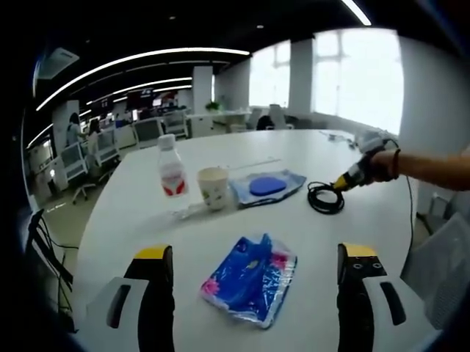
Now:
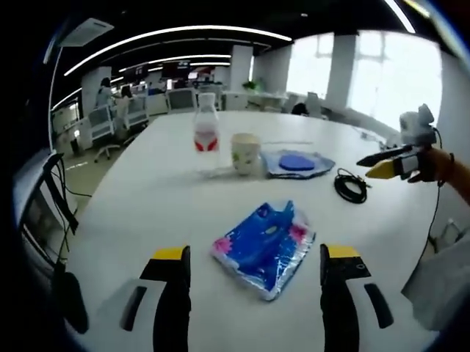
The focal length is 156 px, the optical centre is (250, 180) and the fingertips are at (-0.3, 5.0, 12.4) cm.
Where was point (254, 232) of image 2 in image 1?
[237, 269]
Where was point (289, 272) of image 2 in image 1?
[278, 300]
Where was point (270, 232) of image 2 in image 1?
[252, 267]
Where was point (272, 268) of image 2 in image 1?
[261, 299]
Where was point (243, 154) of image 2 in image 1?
[212, 190]
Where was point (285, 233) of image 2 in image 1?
[267, 264]
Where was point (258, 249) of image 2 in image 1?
[244, 285]
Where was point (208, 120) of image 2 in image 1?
[172, 163]
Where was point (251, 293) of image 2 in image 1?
[245, 327]
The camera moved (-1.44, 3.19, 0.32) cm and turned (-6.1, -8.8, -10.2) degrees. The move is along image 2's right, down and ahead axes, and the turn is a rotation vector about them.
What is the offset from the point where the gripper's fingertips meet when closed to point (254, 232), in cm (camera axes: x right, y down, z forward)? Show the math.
Same point in image 1: (237, 269)
Lens distortion: too large to triangulate
Estimated depth ~ 21.9 cm
Right of the camera ~ 0.5 cm
Down from the camera ~ 7.5 cm
From the fingertips = (right, down, depth) - fingertips = (0.5, 7.5, 21.9) - (-0.3, 5.0, 12.4) = (0.8, 2.5, 9.5) cm
Between the fingers? no
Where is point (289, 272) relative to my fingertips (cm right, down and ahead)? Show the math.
Same point in image 1: (278, 300)
Lens distortion: too large to triangulate
Estimated depth ~ 17.1 cm
Right of the camera ~ 5.0 cm
Down from the camera ~ 11.8 cm
From the fingertips = (right, down, depth) - fingertips = (5.0, 11.8, 17.1) - (-0.3, 5.0, 12.4) = (5.3, 6.8, 4.7) cm
Between the fingers? no
